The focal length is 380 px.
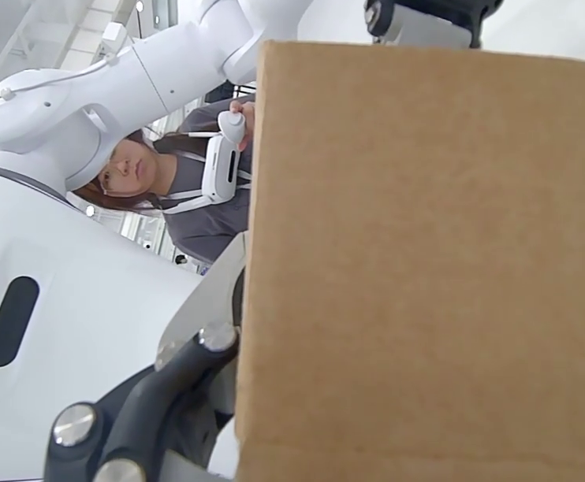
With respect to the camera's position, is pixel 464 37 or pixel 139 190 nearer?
pixel 464 37

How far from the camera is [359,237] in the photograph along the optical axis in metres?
0.065

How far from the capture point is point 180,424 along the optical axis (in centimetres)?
6.8

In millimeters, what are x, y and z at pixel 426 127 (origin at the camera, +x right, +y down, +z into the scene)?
(26, -22, 74)

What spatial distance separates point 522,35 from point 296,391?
48.4cm

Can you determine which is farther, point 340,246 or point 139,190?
point 139,190

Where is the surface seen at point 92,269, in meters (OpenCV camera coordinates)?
(-0.185, 0.027, 0.333)

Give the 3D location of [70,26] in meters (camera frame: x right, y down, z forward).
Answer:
(-3.269, -3.137, 5.118)

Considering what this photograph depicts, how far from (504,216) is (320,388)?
0.044m

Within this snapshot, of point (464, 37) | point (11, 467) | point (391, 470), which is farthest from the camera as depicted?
point (11, 467)

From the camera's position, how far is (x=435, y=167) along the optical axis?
0.232 ft

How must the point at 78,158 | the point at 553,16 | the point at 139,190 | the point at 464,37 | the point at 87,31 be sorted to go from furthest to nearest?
the point at 87,31 > the point at 139,190 > the point at 78,158 > the point at 553,16 > the point at 464,37

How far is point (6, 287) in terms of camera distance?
0.281m

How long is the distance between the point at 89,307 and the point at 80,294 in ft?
0.047

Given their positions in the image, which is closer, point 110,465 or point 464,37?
point 110,465

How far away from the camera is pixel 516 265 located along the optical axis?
0.064 metres

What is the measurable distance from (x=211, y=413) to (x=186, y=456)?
0.033ft

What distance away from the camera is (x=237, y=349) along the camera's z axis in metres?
0.078

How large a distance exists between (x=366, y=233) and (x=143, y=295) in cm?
33.3

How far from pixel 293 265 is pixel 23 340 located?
12.42 inches

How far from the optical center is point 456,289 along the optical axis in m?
0.062

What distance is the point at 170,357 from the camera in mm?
80

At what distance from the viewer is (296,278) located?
0.204 feet
